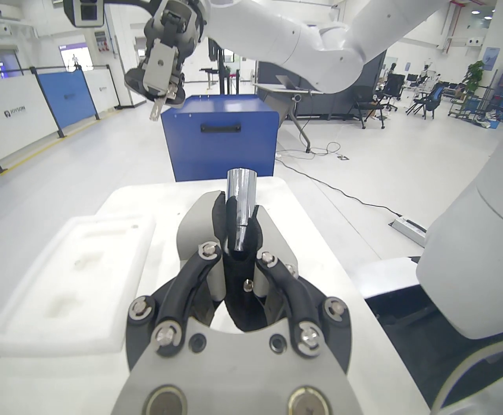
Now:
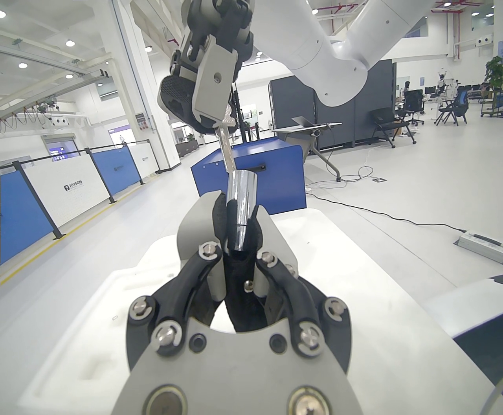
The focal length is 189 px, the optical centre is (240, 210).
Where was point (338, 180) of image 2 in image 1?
[307, 151]
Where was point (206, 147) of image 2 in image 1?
hidden
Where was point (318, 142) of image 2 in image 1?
[297, 107]
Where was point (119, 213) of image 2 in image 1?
[70, 151]
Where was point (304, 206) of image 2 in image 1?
[271, 173]
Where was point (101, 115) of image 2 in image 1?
[52, 26]
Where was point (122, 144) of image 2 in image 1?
[75, 66]
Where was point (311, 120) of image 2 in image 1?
[294, 82]
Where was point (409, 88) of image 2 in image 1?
[394, 70]
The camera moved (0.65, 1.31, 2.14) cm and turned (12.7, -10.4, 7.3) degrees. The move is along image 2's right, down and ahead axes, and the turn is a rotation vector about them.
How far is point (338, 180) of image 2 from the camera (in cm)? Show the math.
Same point in image 1: (307, 151)
Lens distortion: small
Without the rotation = (307, 151) rotated by (-12.7, 10.4, -7.3) degrees = (338, 181)
Shift in y = 181 - 180 = 1 px, too small to triangulate
Depth ~ 244.6 cm
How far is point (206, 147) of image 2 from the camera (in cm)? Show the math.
Same point in image 1: hidden, so can't triangulate
Depth ~ 754.6 cm
